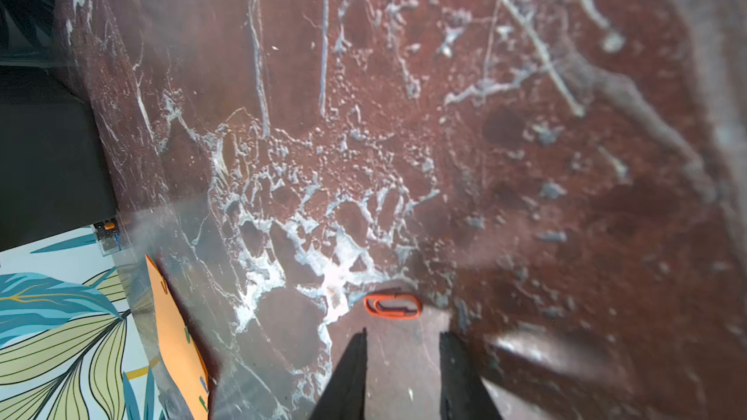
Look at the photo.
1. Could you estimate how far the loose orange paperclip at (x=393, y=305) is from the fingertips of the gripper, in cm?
1.6 cm from the fingertips.
